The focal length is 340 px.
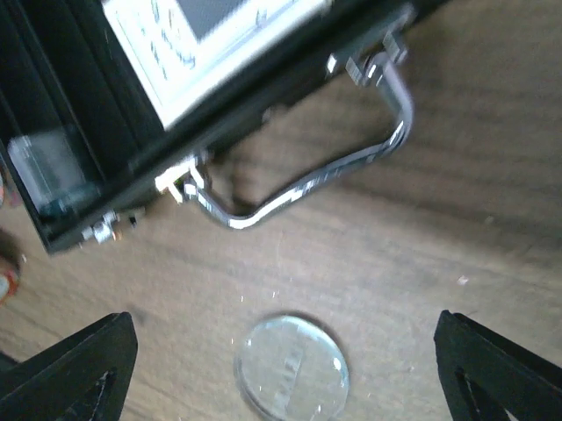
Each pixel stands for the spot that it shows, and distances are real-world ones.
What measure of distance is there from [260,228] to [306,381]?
0.081 meters

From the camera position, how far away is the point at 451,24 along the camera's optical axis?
0.131m

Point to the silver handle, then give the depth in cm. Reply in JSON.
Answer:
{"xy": [299, 183], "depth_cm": 15.4}

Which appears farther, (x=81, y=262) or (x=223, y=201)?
(x=81, y=262)

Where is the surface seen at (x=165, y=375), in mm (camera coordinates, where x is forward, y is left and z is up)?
(212, 71, -103)

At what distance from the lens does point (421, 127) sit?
0.141 meters

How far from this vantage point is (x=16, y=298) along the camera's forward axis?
0.258 m

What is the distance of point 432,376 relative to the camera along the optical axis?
152 mm

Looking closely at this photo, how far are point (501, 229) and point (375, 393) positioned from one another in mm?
95

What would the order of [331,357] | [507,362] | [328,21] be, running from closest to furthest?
[507,362] < [328,21] < [331,357]

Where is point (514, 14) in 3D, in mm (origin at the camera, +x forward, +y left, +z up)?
(124, -86, 72)

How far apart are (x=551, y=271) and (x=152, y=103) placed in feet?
0.601

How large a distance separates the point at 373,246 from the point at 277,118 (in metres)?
0.074

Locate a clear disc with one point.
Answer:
(291, 368)

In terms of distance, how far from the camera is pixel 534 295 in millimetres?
134

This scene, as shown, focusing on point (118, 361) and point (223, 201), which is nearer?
point (118, 361)

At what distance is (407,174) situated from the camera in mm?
145

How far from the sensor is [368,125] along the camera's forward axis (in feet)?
0.484

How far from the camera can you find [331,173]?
0.149m
